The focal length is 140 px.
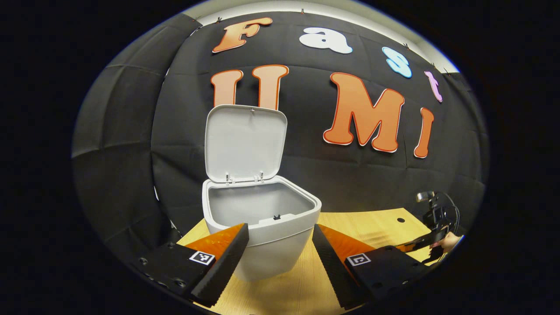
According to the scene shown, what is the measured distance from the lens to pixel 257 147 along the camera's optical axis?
351 mm

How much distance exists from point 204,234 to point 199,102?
61.6cm

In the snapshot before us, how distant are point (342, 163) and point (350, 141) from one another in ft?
0.353

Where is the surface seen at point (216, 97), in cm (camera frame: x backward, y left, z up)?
(-48.9, 26.8, 30.3)

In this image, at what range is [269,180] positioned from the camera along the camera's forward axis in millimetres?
400

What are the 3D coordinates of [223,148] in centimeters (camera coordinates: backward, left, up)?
(-30.7, 13.4, 3.4)

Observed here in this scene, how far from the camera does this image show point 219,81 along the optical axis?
18.20 inches

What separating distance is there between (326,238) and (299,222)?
4.31 inches

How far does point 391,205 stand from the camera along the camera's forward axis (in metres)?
0.583

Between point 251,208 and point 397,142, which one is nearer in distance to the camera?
point 251,208

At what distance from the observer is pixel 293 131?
494 millimetres

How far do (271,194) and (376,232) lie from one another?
517 mm

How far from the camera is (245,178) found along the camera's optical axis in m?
0.367

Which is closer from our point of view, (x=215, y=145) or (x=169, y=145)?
(x=215, y=145)

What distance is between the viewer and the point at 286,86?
0.442 m

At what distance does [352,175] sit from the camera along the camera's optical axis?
54.1 centimetres

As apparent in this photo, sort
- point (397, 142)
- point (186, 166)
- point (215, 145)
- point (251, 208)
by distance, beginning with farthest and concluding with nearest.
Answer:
point (186, 166)
point (397, 142)
point (251, 208)
point (215, 145)

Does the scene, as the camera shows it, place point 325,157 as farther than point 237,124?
Yes

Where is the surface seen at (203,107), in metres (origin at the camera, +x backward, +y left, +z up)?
(-0.504, 0.335, 0.262)

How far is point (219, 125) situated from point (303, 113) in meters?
0.306

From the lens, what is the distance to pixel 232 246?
0.094 meters

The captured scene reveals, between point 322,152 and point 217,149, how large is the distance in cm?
37.1

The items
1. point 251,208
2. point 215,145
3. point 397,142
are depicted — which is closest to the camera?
point 215,145
